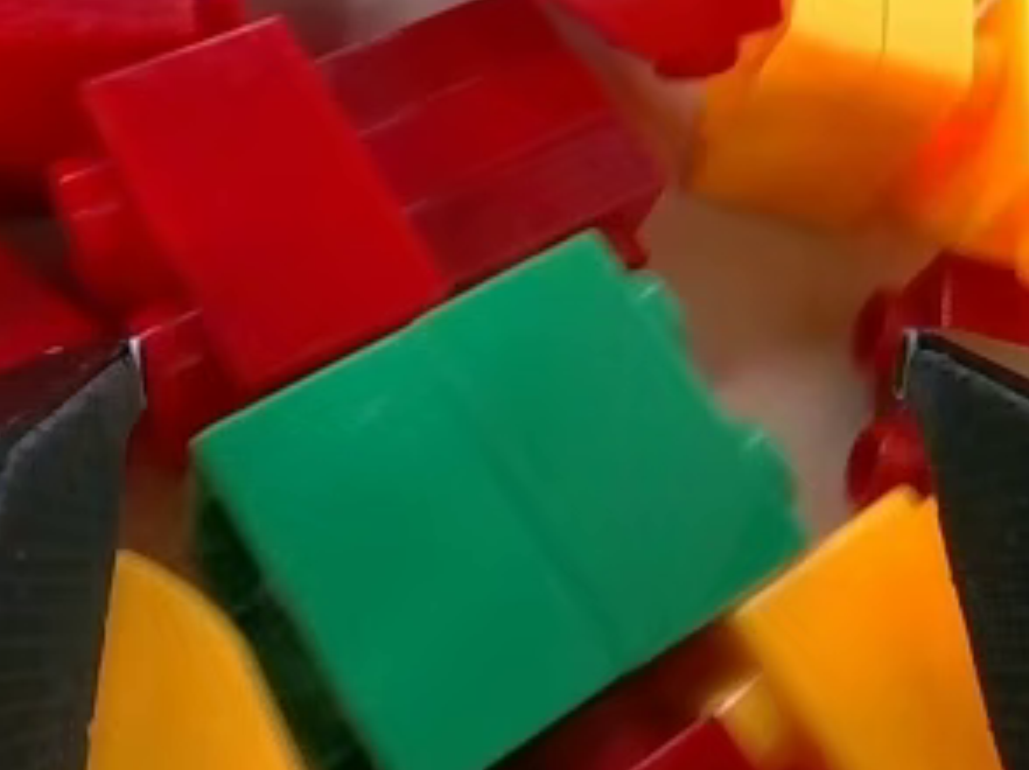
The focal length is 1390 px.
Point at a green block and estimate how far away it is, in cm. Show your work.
Pixel: (488, 512)
Opposite edges: (269, 645), (708, 397)
Apparent span = sqrt((708 - 269)^2 + (645 - 397)^2) = 504 px
Physical span ≈ 3.9 cm
Distance = focal length * physical span / apparent span = 1390 * 3.9 / 504 = 10.8 cm
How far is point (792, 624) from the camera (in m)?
0.106
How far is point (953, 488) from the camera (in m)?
0.098
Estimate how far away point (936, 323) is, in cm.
13.8
